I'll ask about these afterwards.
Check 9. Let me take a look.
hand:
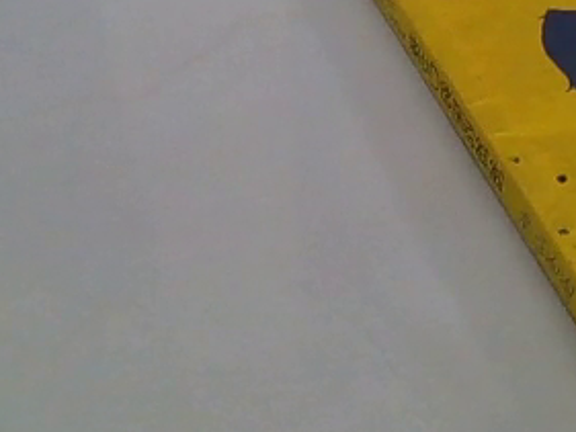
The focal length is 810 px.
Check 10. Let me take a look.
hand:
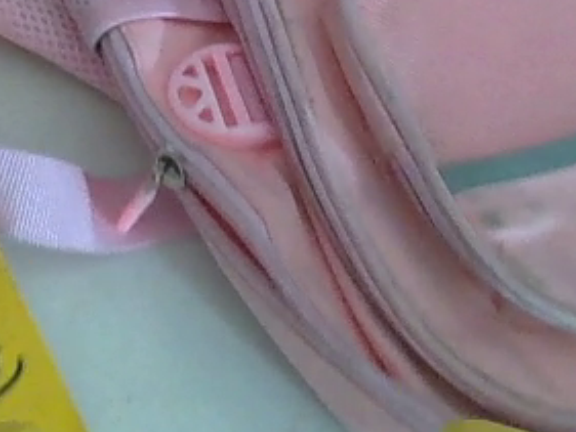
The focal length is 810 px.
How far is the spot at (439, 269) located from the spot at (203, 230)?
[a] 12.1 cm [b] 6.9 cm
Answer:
b
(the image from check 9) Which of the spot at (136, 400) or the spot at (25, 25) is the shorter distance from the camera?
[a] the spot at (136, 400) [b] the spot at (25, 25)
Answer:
a
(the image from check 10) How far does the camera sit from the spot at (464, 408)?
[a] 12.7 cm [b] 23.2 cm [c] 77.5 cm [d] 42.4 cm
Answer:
b
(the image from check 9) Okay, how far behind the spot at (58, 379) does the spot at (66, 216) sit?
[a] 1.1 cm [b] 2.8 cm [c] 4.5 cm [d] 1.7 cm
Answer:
b
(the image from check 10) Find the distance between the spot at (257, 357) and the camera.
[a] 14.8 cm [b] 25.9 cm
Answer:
b
